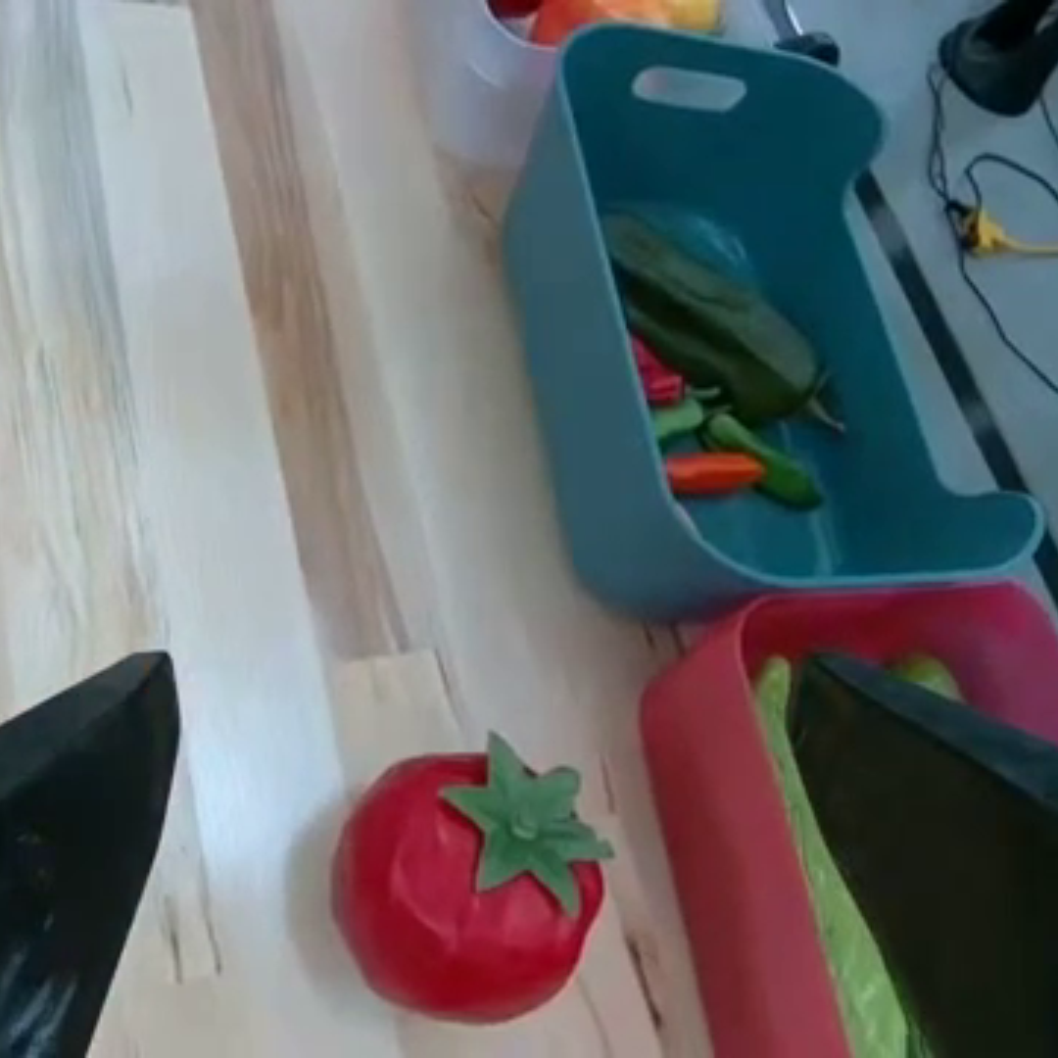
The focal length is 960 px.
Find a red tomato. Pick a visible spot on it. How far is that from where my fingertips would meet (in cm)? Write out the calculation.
Where the fingertips would meet: at (489, 697), depth ≈ 10.9 cm
Red tomato: at (468, 877), depth ≈ 22.0 cm
Forward = object depth − fingertip depth = 22.0 − 10.9 = 11.1 cm
Right of the fingertips ≈ 0.6 cm
Down from the fingertips ≈ 6.0 cm
Total distance = √(forward² + right² + down²) = √(11.1² + 0.6² + 6.0²) = 12.6 cm
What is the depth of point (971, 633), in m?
0.319
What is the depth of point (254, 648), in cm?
28.8
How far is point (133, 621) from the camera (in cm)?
28.0
